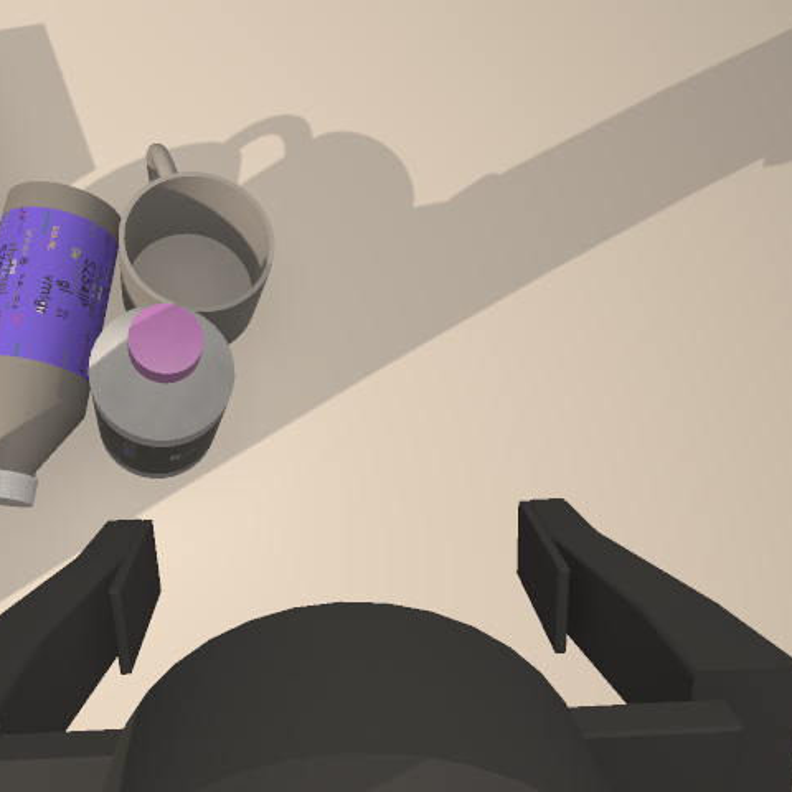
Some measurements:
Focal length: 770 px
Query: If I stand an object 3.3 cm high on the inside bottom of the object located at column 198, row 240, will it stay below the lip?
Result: yes
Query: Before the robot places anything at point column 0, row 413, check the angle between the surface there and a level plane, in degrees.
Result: 31
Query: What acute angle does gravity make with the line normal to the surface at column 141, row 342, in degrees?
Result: 0
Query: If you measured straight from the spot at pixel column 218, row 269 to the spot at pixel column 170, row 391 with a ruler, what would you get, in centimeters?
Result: 16.4
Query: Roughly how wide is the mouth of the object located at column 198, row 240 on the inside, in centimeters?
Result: 7.5
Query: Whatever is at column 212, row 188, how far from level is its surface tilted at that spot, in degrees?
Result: 89
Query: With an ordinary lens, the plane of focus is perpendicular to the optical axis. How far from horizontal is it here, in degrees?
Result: 24
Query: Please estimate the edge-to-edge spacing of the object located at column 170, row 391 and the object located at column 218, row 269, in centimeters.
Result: 1.0
